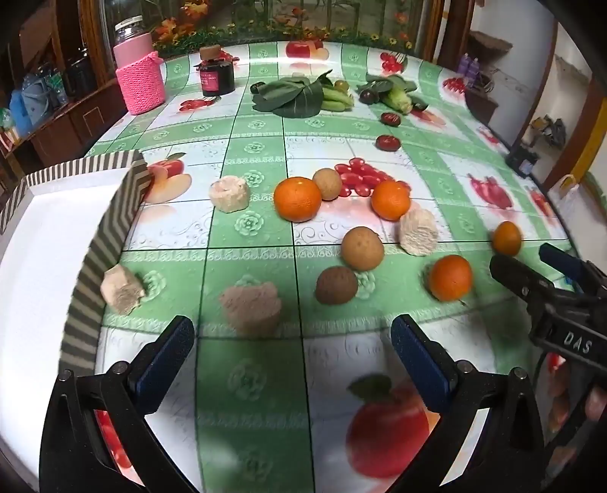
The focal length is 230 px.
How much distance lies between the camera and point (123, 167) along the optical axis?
0.17 meters

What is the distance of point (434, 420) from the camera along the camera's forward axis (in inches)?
3.46

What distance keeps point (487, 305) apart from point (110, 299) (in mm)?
259

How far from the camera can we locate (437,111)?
34.5cm

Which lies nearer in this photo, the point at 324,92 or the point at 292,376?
the point at 292,376

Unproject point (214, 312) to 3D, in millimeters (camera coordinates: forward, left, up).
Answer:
(125, 45, -36)

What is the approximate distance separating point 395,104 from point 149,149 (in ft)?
1.16

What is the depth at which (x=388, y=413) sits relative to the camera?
0.307 feet

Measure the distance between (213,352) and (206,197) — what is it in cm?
11.9

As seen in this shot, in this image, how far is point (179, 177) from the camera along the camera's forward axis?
189 mm

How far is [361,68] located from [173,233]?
0.50 metres

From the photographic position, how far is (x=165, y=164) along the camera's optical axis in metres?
0.20

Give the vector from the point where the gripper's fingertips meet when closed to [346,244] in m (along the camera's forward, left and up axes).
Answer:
(0.003, -0.031, 0.037)

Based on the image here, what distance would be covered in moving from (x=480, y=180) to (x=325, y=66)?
37.5 cm

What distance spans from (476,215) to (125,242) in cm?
32.0

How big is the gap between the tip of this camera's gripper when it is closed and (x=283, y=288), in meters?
0.01

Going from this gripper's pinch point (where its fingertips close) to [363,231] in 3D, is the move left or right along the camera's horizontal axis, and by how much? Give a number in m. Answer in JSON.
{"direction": "right", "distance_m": 0.042}

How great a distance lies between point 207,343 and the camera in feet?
0.38

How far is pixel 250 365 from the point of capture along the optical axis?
0.359 feet

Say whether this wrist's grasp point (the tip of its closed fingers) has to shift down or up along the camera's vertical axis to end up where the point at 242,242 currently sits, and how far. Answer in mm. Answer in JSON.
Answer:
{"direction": "up", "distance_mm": 39}

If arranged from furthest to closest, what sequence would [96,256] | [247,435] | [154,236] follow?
[154,236] → [96,256] → [247,435]

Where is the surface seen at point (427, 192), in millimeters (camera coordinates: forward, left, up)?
(192, -129, 54)

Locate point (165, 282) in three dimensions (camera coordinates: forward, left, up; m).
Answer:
(0.134, 0.082, -0.022)

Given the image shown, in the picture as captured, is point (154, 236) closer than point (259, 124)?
Yes

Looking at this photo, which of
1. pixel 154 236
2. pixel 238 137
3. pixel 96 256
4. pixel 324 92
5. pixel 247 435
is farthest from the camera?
pixel 324 92

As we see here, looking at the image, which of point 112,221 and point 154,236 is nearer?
point 112,221

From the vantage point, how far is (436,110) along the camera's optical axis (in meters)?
0.35
